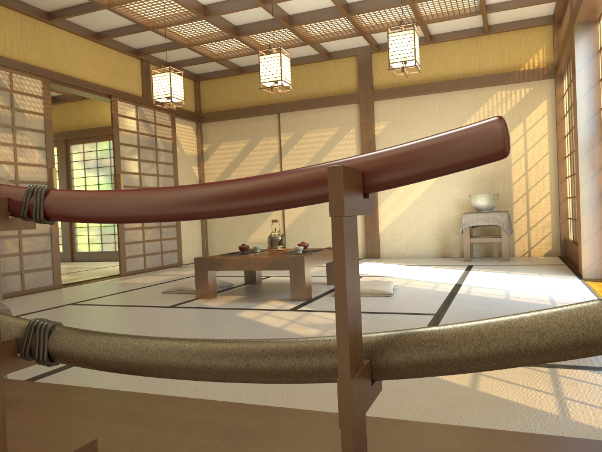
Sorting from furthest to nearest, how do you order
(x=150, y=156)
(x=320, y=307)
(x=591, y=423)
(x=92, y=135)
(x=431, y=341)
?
(x=92, y=135) → (x=150, y=156) → (x=320, y=307) → (x=591, y=423) → (x=431, y=341)

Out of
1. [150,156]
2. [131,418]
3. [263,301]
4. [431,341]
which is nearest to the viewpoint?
[431,341]

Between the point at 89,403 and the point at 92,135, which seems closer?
the point at 89,403

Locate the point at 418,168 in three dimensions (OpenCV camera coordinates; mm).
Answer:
(159, -79, 707)

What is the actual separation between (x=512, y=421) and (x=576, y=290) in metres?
2.74

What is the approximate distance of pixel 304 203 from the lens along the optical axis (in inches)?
30.4

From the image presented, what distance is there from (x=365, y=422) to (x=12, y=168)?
5.39 meters

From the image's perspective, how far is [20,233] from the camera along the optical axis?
5.21 metres

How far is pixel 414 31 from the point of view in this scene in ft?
13.6

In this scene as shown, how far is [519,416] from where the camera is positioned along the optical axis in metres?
1.66

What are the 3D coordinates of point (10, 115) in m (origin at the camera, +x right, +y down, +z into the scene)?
(-2.87, -1.10, 5.16)

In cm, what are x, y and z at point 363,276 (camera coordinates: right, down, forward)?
(64, 52, 537)

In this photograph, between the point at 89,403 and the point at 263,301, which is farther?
the point at 263,301

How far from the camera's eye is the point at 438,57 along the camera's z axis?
23.1 feet

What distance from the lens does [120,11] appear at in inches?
219

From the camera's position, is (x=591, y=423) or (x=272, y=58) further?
(x=272, y=58)

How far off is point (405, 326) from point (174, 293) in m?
2.51

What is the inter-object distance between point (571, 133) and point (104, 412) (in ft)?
19.1

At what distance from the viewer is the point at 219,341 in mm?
841

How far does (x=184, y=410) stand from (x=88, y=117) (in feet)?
29.2

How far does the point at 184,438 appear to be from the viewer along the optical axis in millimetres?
1303

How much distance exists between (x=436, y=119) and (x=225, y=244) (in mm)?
3757

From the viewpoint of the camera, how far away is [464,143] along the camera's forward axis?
0.69m
